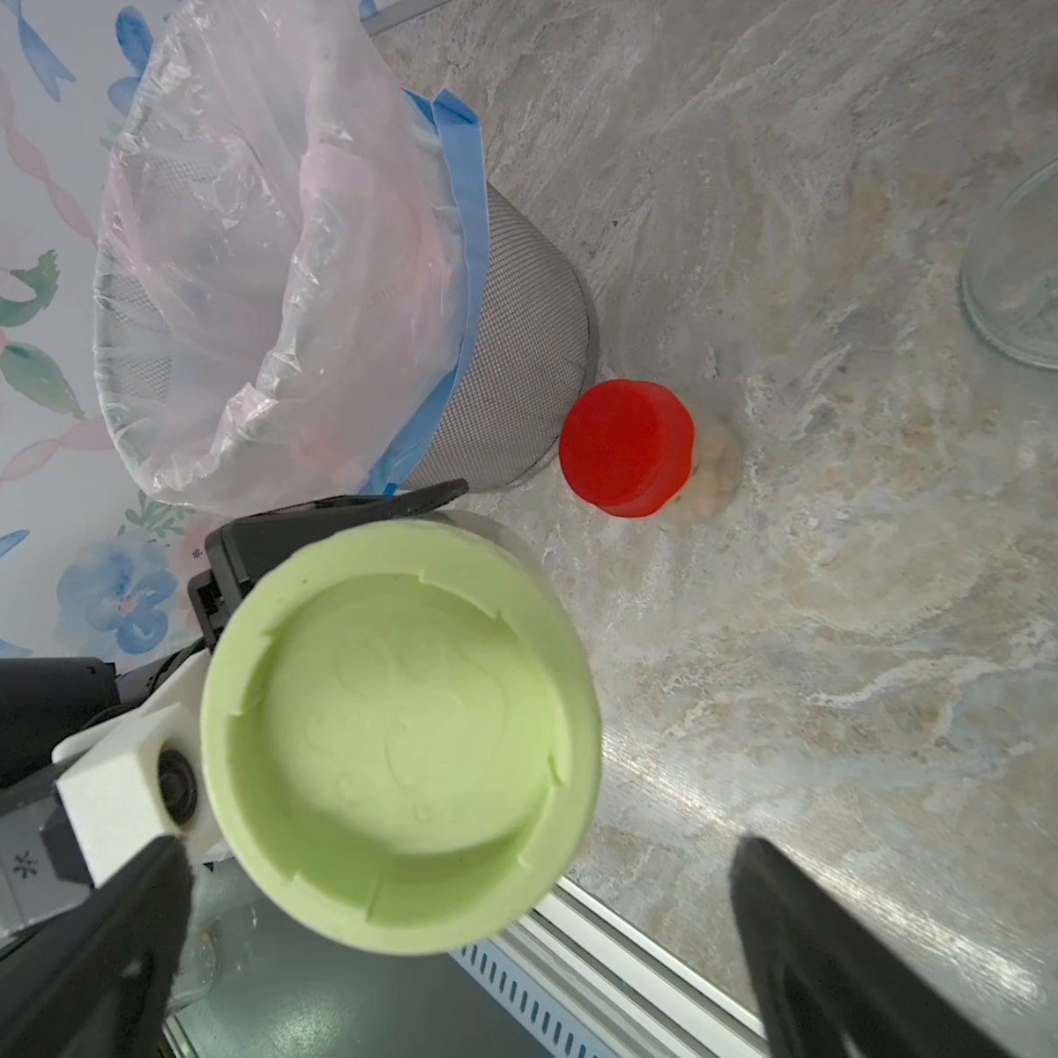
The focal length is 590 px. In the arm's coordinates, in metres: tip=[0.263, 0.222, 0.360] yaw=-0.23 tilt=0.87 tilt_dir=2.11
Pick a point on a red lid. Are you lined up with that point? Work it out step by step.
Red lid: at (625, 446)
Spot straight below the gripper: (533, 835)
Offset right in the picture: about -0.071 m, after correcting for the viewing angle (in raw pixels, the point is right of the landing spot)
Offset up in the picture: about 0.119 m
Picture right, in the arm's axes = (cos(yaw), sin(yaw)) = (cos(-0.23), sin(-0.23)) = (0.974, -0.228)
Picture up, in the arm's axes = (-sin(yaw), cos(yaw)) = (0.228, 0.974)
Move = offset right * picture right + offset up * picture up = -0.071 * (0.974, -0.228) + 0.119 * (0.228, 0.974) = (-0.042, 0.132) m
New position = tip + move = (0.263, 0.222) + (-0.042, 0.132) = (0.221, 0.354) m
Distance to move = sqrt((-0.042)^2 + 0.132^2) = 0.139 m
Lined up (within 0.02 m)? 0.139 >= 0.02, so no
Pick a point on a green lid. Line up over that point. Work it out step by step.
Green lid: at (402, 711)
Spot straight below the gripper: (533, 835)
Offset right in the picture: about -0.023 m
Offset up in the picture: about 0.019 m
Picture right, in the arm's axes = (cos(yaw), sin(yaw)) = (cos(-0.23), sin(-0.23)) = (0.974, -0.228)
Picture up, in the arm's axes = (-sin(yaw), cos(yaw)) = (0.228, 0.974)
Move = offset right * picture right + offset up * picture up = -0.023 * (0.974, -0.228) + 0.019 * (0.228, 0.974) = (-0.018, 0.024) m
New position = tip + move = (0.263, 0.222) + (-0.018, 0.024) = (0.245, 0.246) m
Distance to move = sqrt((-0.018)^2 + 0.024^2) = 0.030 m
Lined up to begin with (within 0.02 m)? 0.030 >= 0.02, so no
